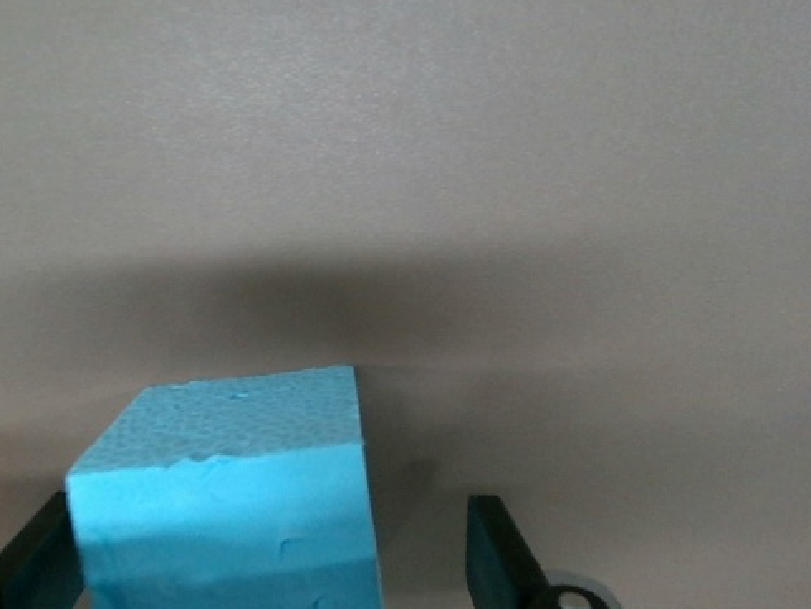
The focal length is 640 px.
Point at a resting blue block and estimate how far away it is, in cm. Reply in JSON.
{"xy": [222, 508], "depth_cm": 12.4}
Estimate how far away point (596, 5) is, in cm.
16.9
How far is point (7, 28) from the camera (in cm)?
16.8
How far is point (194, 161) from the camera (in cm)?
17.2
